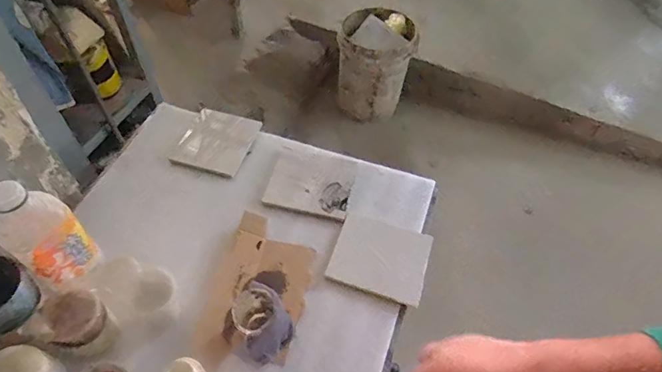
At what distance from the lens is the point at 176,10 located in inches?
69.00

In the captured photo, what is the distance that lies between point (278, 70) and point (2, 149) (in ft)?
3.990

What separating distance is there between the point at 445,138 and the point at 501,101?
0.265 m

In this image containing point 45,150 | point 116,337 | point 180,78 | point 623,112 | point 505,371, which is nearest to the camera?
point 505,371

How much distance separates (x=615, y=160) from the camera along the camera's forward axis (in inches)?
77.24

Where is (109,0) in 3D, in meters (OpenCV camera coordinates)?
(-0.625, -0.521, 1.213)

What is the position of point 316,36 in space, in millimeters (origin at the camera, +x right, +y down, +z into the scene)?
(-67, -620, 1858)

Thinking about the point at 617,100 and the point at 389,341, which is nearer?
the point at 389,341

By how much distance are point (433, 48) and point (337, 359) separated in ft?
6.320

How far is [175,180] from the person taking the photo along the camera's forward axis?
31.70 inches

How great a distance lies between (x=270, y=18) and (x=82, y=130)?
935 millimetres

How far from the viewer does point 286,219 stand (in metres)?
0.755

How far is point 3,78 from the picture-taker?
23.18 inches

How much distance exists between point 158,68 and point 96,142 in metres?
0.512

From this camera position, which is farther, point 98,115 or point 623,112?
point 623,112

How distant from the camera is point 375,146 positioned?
188.3 cm

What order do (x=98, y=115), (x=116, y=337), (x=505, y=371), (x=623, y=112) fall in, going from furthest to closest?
1. (x=623, y=112)
2. (x=98, y=115)
3. (x=116, y=337)
4. (x=505, y=371)

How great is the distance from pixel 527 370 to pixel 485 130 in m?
1.695

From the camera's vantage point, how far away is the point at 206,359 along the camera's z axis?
588mm

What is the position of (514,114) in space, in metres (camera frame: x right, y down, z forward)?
(0.781, -0.303, 1.947)

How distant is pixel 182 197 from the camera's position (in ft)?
2.639

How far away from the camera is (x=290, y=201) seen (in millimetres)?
776

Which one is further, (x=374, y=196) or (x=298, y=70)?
(x=298, y=70)
